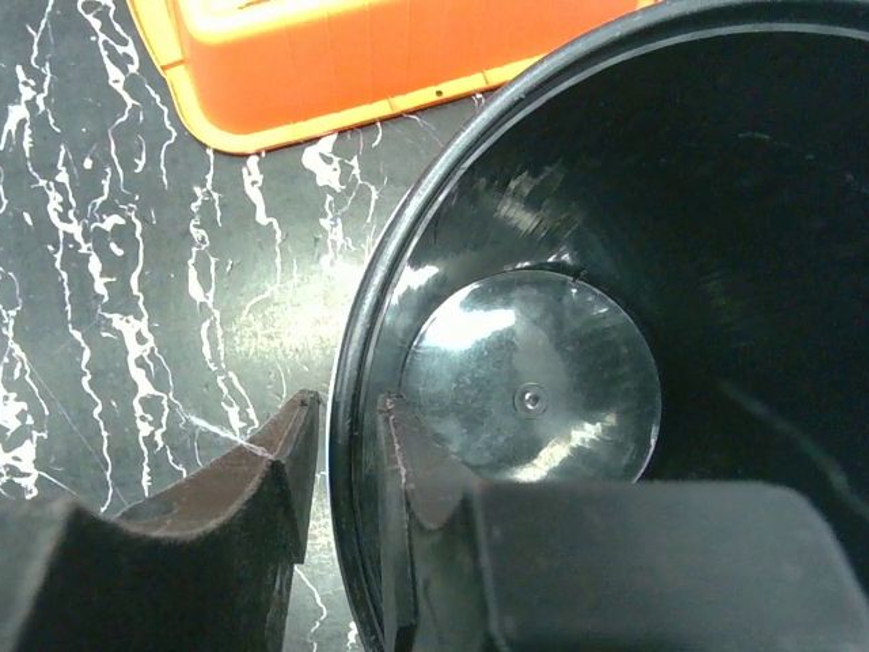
[request] Give the horizontal offset in the image from the fingertips to the black bucket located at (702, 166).
a. 5.2 inches left b. 5.2 inches right
[reply] b. 5.2 inches right
[request] How far into the scene is the black bucket, counting from the camera?
a. 2.1 inches b. 8.6 inches c. 4.3 inches
[reply] b. 8.6 inches
